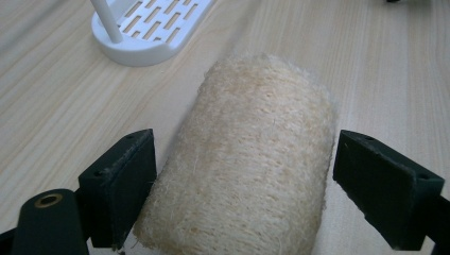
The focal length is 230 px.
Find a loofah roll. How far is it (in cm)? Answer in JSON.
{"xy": [235, 202], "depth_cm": 6.4}
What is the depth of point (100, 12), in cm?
13.2
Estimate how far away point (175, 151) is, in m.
0.08
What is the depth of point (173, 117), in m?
0.15
